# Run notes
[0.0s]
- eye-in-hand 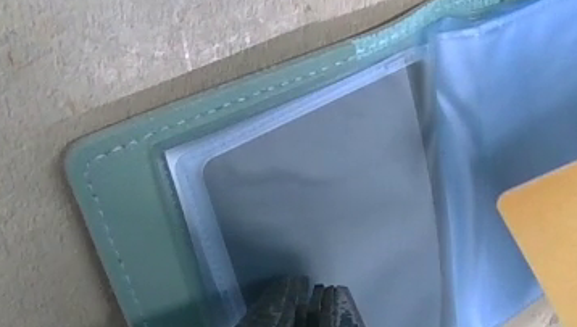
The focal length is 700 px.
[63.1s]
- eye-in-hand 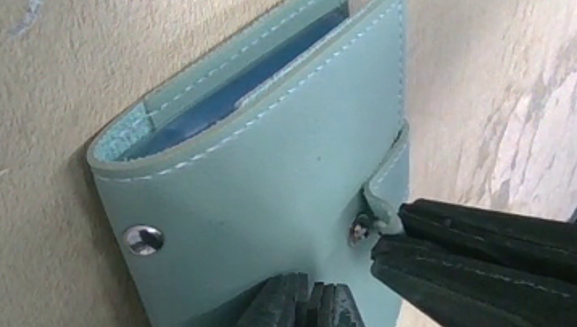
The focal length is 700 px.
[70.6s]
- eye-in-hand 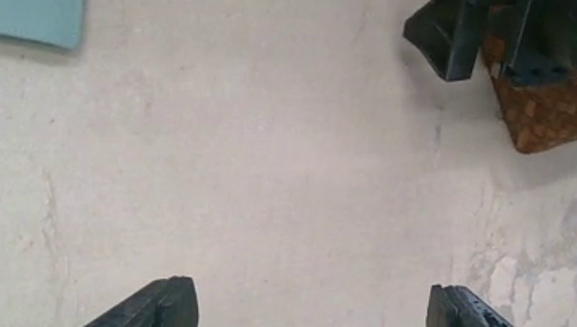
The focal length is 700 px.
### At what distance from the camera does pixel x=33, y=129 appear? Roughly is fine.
Approx. 39 centimeters.

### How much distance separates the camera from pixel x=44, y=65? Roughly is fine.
Approx. 40 centimeters.

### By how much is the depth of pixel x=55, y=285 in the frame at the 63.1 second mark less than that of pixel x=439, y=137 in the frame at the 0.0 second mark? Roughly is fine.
4 centimeters.

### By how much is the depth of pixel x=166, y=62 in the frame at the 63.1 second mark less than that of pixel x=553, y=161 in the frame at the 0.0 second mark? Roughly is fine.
6 centimeters.

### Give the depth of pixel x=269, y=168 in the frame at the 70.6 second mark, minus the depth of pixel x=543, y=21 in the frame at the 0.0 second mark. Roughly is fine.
29 centimeters.

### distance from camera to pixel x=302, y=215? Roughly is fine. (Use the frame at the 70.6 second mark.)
Approx. 45 centimeters.

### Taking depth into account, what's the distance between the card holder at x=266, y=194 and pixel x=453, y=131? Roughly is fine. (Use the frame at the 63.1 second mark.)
Approx. 12 centimeters.

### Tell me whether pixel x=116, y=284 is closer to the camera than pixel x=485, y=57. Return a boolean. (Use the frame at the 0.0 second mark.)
True

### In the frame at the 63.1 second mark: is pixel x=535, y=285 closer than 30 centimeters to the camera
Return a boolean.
True

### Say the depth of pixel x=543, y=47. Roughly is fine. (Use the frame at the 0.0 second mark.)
Approx. 17 centimeters.

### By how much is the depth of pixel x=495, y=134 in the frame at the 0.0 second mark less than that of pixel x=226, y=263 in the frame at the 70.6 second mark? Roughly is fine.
25 centimeters.

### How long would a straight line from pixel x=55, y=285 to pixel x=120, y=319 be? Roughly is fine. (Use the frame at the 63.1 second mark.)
Approx. 2 centimeters.

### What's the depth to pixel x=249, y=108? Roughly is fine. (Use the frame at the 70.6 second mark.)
Approx. 45 centimeters.

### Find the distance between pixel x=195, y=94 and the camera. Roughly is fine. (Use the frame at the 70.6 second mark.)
Approx. 44 centimeters.

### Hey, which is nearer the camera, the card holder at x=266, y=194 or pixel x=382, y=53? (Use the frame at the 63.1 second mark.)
The card holder at x=266, y=194.

